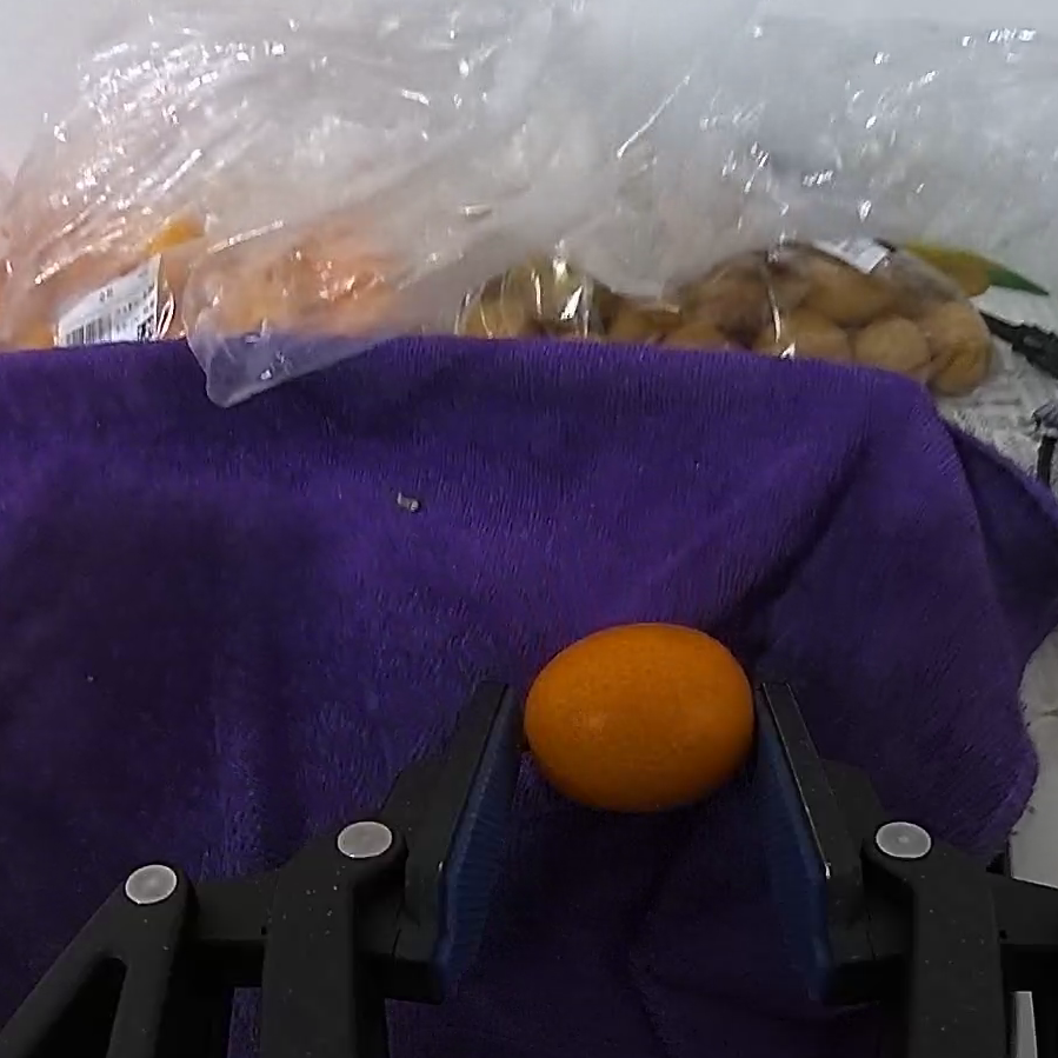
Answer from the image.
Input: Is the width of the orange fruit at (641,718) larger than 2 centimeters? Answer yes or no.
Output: yes
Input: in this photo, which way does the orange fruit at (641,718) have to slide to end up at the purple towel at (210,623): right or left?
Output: left
